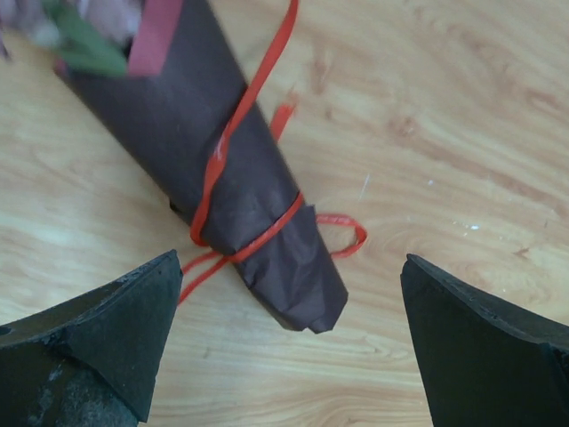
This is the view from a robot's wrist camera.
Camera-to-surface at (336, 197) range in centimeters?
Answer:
Approximately 30.8 cm.
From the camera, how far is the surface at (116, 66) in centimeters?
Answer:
Approximately 19.6 cm.
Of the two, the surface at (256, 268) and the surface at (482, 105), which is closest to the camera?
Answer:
The surface at (256, 268).
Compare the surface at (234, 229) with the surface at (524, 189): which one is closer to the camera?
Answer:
The surface at (234, 229).
